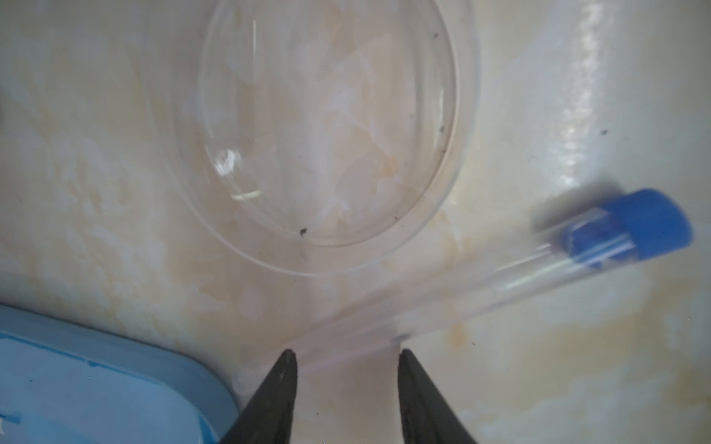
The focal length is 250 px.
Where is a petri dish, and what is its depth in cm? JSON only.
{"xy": [312, 102], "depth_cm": 8.0}
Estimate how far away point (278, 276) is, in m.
0.104
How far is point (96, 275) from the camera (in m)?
0.130
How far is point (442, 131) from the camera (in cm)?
7.5
